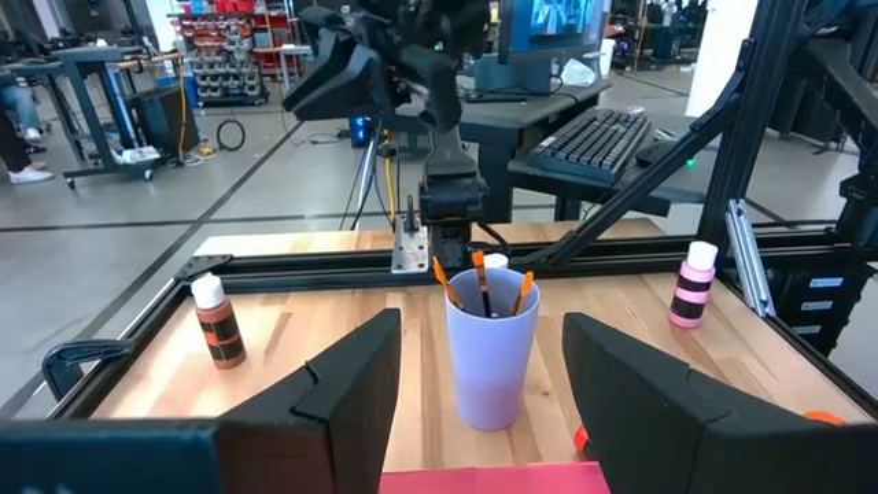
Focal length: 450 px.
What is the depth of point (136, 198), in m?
3.226
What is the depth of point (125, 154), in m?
3.539
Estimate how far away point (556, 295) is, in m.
0.577
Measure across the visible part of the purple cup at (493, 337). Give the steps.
Physical size ≈ 14.2 cm
Edges: (493, 269), (493, 430)
Apparent size = 430 - 269 = 161 px
